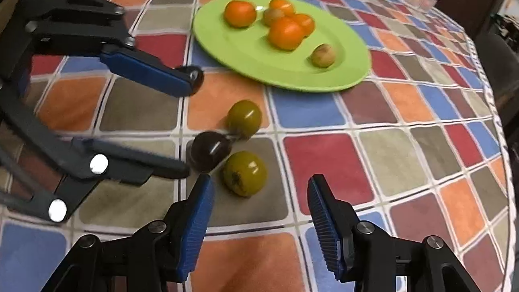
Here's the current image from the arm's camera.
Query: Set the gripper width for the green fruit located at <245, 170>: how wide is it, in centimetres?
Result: 2.8 centimetres
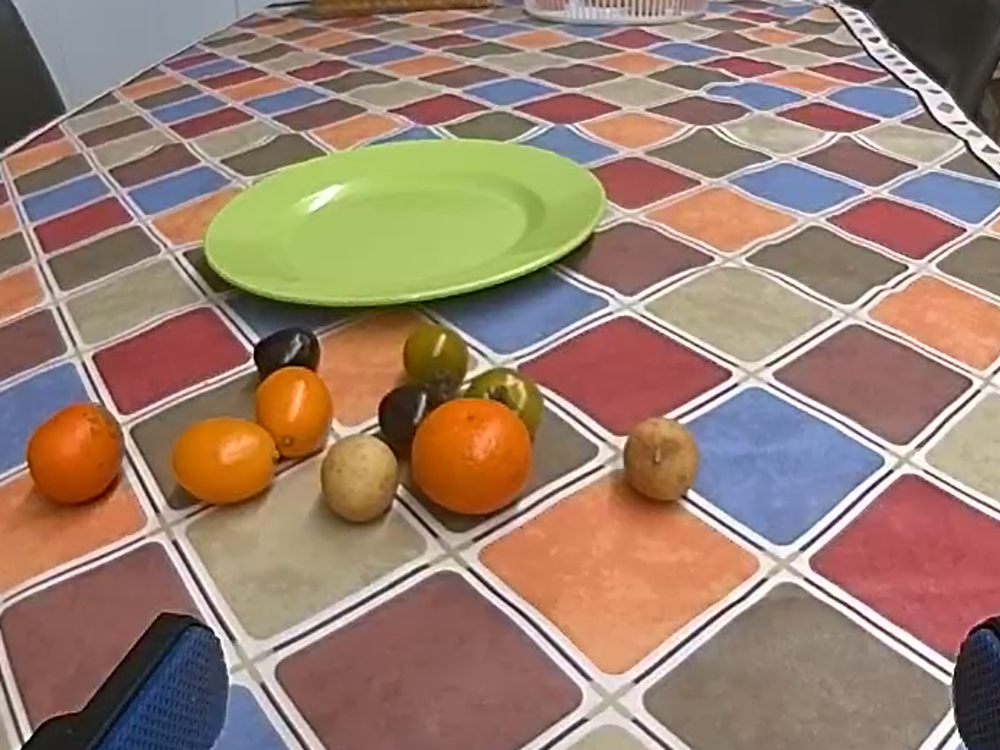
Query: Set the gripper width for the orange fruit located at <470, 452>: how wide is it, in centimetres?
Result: 4.0 centimetres
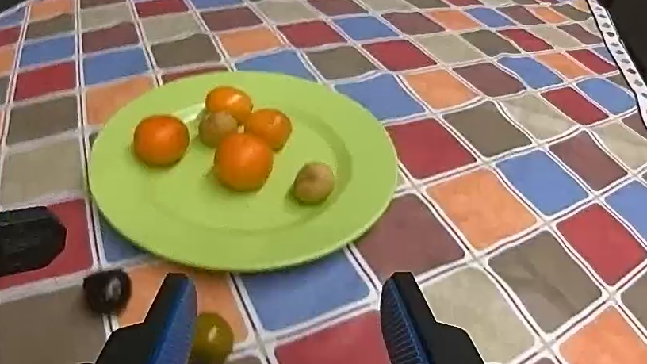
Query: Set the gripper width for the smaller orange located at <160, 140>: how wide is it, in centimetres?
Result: 4.0 centimetres
